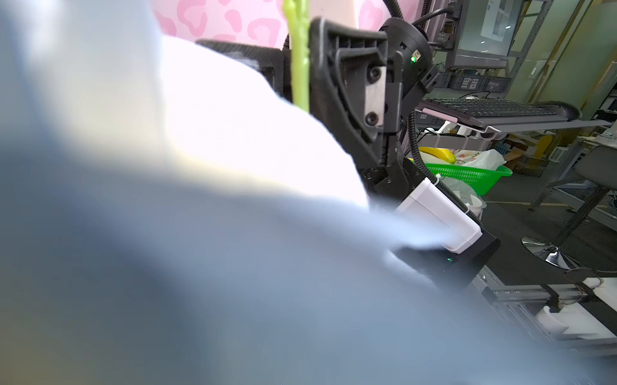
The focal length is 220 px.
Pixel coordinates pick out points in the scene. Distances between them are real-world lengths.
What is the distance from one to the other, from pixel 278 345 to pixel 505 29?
0.665 meters

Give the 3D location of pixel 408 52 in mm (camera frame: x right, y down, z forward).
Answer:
(87, -107, 176)

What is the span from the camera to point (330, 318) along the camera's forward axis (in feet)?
0.216

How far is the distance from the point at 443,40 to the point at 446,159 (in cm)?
42.4

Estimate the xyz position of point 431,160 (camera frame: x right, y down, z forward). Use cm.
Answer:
(38.7, -8.6, 64.2)

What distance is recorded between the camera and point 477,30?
34.5 centimetres

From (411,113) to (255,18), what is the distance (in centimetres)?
39.2

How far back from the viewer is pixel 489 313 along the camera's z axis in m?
0.490

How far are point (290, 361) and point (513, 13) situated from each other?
27.27 inches

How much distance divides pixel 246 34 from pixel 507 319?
824mm

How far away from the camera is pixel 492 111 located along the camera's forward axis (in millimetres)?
413

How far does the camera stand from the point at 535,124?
1.315 ft

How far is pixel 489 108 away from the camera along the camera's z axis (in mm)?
441

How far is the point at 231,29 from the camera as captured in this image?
0.449 m

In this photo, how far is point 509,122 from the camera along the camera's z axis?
39.1 centimetres

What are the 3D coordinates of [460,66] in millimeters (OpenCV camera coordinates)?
(255, -187, 345)

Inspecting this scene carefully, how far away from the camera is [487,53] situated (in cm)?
40.3
